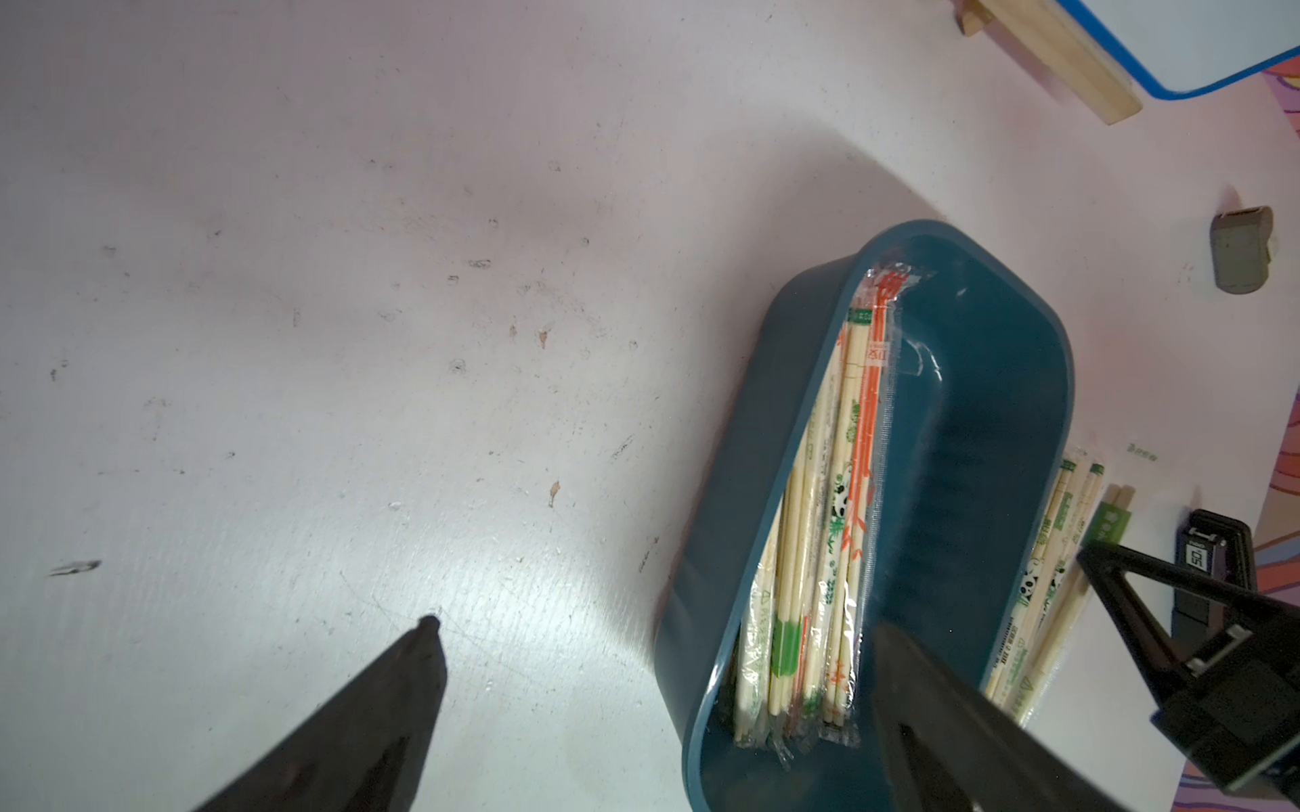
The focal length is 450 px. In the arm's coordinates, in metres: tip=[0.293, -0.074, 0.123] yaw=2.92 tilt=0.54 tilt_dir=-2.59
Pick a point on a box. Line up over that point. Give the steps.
Box: at (984, 422)
Spot straight below the gripper: (551, 500)
Offset right in the image ~ 0.239 m
Offset up in the image ~ 0.020 m
Image right, in the arm's axes = (cos(yaw), sin(yaw)) = (cos(2.92), sin(2.92)) = (-0.976, 0.220)
Image up, in the arm's axes = (-sin(yaw), cos(yaw)) = (-0.220, -0.976)
Move = offset right * image right + offset up * image up = 0.239 * (-0.976, 0.220) + 0.020 * (-0.220, -0.976) = (-0.238, 0.033) m
Goal = tip + move = (0.293, -0.074) + (-0.238, 0.033) = (0.055, -0.041) m
Distance to move = sqrt((-0.238)**2 + 0.033**2) = 0.240 m
Lined up before moving (within 0.02 m)? 0.240 >= 0.02, so no
